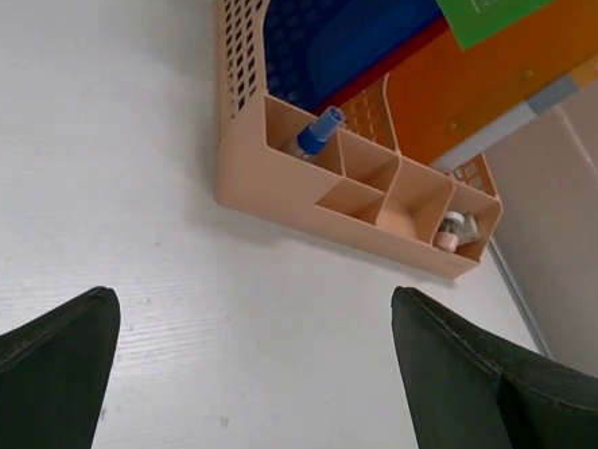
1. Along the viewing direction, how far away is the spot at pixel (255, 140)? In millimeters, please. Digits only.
453
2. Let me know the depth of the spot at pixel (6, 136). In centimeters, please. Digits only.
39.0
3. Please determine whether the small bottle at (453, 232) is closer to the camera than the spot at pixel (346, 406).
No
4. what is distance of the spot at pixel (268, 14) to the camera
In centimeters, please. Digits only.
56.7
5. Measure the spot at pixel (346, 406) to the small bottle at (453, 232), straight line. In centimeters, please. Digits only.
24.5
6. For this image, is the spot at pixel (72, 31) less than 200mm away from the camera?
No
